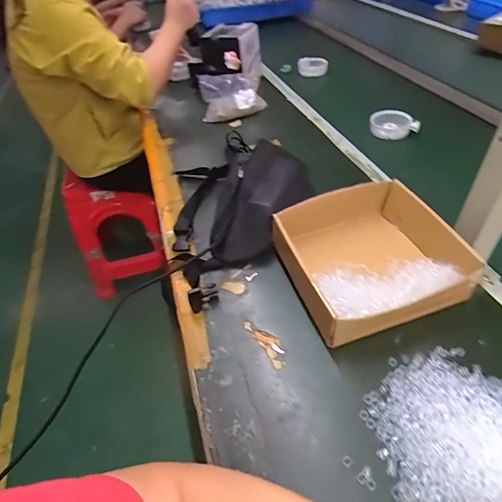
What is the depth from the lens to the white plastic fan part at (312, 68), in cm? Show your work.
Edge pixels: (297, 66), (328, 66)
Physical span parallel to the image plane ≈ 10.3 cm
Span in the image = 328 - 297 = 31 px
Focal length ≈ 360 px
Distance = focal length × physical span / span in the image = 360 × 10.3 / 31 = 119.6 cm
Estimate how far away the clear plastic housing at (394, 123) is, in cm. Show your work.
Edge pixels: (369, 124), (420, 124)
Physical span parallel to the image plane ≈ 12.0 cm
Span in the image = 420 - 369 = 51 px
Distance = focal length × physical span / span in the image = 360 × 12.0 / 51 = 84.7 cm
